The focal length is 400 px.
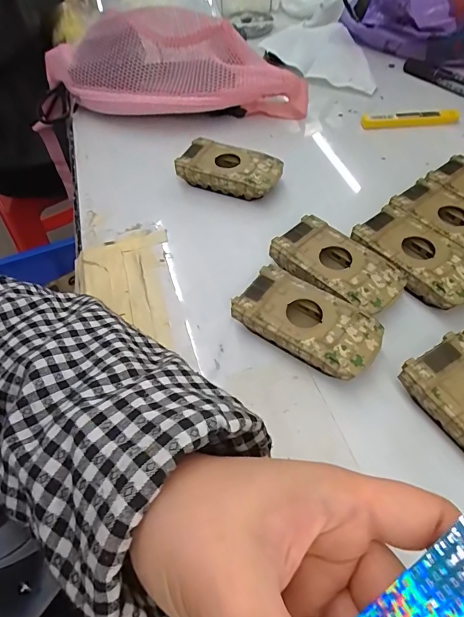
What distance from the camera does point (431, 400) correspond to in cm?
23.4

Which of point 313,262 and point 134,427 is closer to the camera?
point 134,427

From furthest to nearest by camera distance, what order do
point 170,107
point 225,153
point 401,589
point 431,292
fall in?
point 170,107 → point 225,153 → point 431,292 → point 401,589

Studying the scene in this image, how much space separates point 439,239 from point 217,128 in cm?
27.8

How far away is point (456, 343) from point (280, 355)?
0.367 ft

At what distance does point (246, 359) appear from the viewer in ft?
0.918

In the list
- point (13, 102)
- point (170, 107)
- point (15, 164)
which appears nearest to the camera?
point (170, 107)

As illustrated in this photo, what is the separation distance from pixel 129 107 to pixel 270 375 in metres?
0.351

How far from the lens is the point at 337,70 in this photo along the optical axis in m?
0.505

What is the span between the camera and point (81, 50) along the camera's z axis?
1.452ft

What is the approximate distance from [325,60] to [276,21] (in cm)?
16.1

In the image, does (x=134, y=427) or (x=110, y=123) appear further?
(x=110, y=123)

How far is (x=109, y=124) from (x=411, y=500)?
1.548 ft

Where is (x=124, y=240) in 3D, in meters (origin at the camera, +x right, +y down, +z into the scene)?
(-0.095, -0.060, 0.350)

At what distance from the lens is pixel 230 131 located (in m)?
0.456

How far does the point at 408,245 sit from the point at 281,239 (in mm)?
102

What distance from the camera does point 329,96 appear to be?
48.4 centimetres

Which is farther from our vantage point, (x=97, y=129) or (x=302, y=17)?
(x=302, y=17)

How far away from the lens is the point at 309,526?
131mm

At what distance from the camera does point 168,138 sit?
0.435m

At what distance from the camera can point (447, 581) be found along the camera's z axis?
0.122m

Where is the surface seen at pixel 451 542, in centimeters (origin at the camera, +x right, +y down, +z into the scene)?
(7.0, 7.4, 12.7)

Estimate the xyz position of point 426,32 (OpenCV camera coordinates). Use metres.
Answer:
(0.236, -0.337, 0.485)
